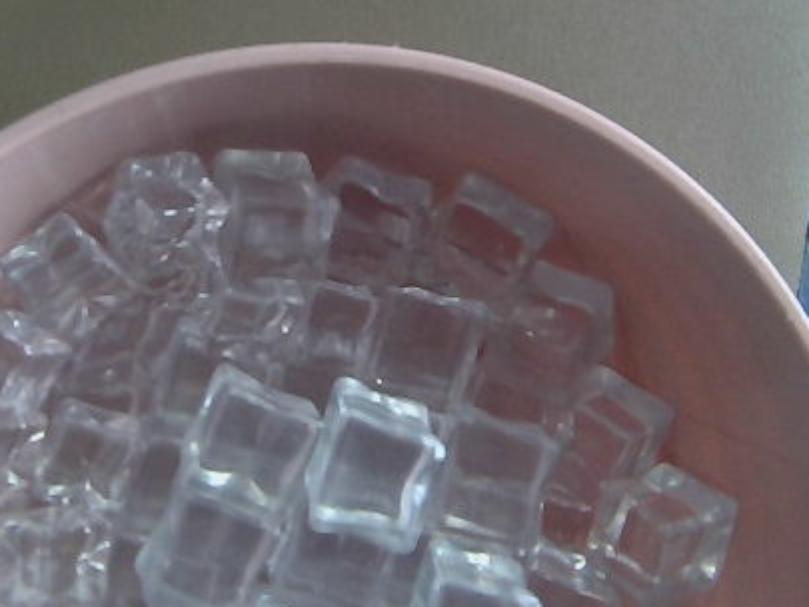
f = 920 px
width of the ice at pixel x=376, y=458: 1 inch
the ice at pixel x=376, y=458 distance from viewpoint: 7 inches
